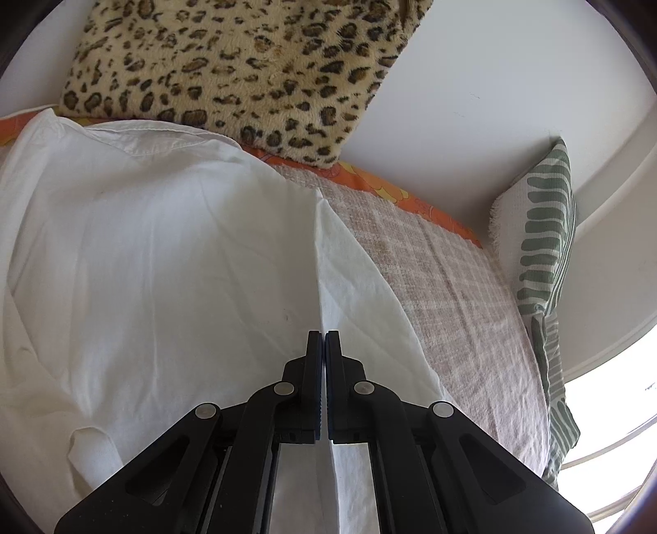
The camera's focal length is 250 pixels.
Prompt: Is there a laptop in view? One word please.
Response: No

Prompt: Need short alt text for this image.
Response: Black gripper over white cloth, patterned cushions behind

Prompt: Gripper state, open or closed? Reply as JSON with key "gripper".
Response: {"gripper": "closed"}

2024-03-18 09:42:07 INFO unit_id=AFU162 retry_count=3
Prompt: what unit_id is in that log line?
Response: AFU162

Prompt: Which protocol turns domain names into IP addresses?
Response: DNS

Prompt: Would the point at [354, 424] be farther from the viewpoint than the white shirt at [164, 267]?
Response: No

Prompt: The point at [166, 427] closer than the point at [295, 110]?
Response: Yes

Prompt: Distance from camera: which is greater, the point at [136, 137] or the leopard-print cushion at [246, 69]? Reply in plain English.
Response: Of the point at [136, 137] and the leopard-print cushion at [246, 69], the more remote from the camera is the leopard-print cushion.

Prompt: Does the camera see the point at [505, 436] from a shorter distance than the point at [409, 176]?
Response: Yes

